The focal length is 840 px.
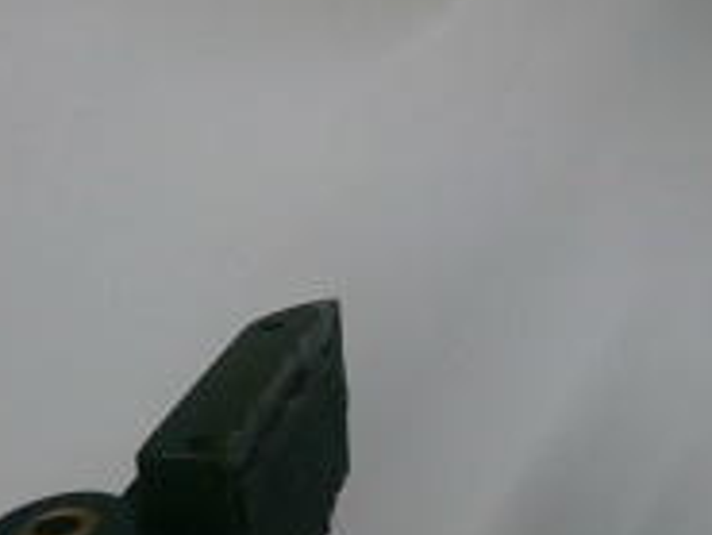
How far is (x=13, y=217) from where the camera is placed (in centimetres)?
25.2

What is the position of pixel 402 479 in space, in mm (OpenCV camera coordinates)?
(11, 49, 192)

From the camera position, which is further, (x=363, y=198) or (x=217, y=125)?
(x=217, y=125)

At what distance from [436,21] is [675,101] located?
8.5 cm

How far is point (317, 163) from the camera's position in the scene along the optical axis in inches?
9.96

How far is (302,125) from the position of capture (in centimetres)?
26.3

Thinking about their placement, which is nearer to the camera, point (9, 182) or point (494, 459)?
point (494, 459)

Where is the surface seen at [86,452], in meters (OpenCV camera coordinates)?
(-0.061, 0.043, 0.206)

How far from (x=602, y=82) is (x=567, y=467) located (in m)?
0.133

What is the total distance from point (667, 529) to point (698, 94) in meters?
0.145

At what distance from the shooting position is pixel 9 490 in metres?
0.203

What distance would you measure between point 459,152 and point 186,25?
107mm

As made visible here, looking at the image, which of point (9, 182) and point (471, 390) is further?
point (9, 182)

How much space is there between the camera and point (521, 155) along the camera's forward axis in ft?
0.811

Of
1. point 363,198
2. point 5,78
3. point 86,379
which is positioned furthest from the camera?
point 5,78

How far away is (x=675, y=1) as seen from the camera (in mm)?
283

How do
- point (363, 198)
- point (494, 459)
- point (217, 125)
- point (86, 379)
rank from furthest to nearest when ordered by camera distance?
point (217, 125) > point (363, 198) > point (86, 379) > point (494, 459)

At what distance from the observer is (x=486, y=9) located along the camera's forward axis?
288mm

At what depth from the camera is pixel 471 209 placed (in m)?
0.237

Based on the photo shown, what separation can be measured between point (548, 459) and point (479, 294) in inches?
1.95

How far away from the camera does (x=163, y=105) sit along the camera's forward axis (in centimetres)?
27.3

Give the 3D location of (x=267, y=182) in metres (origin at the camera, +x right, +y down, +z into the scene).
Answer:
(-0.024, -0.024, 0.251)
